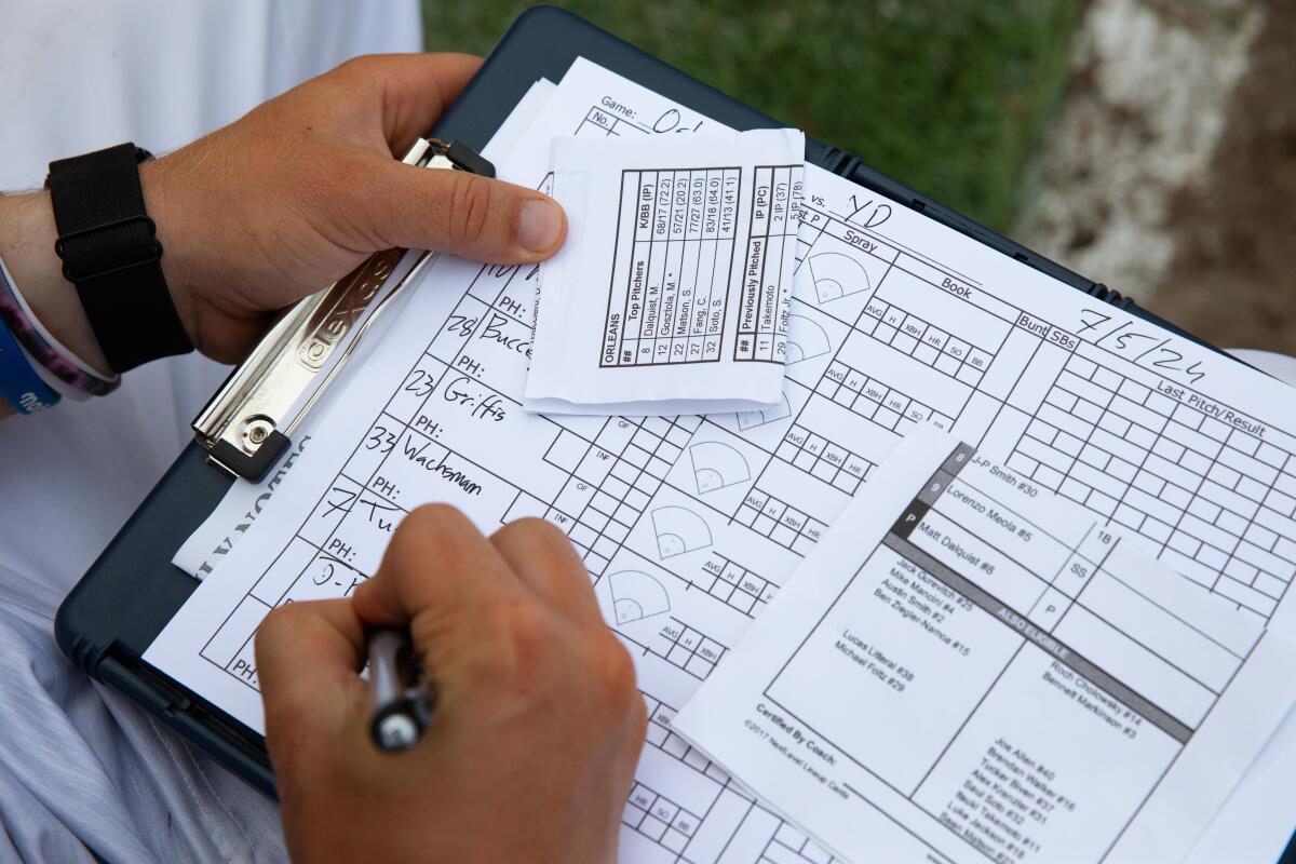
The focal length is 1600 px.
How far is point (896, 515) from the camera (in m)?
0.456
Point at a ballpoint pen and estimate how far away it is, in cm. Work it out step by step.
Position in the image: (396, 692)
Edges: (390, 630), (403, 748)
Apparent span = sqrt((403 - 390)**2 + (748 - 630)**2) = 119 px
Actual span ~ 3.0 cm
Depth = focal length * actual span / apparent span = 1600 * 3.0 / 119 = 40.3 cm
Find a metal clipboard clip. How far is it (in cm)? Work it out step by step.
Position in the image: (309, 346)
Edges: (218, 466), (467, 147)
Apparent span = sqrt((467 - 218)**2 + (466 - 147)**2) = 405 px
Actual span ~ 12.4 cm
Depth = focal length * actual span / apparent span = 1600 * 12.4 / 405 = 49.0 cm
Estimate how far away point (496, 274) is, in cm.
49.9
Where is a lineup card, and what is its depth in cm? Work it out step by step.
Position in the image: (670, 272)
Edges: (603, 413), (740, 132)
Apparent span = sqrt((740 - 603)**2 + (413 - 132)**2) = 313 px
Actual span ~ 9.6 cm
Depth = focal length * actual span / apparent span = 1600 * 9.6 / 313 = 49.1 cm
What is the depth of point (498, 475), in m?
0.474
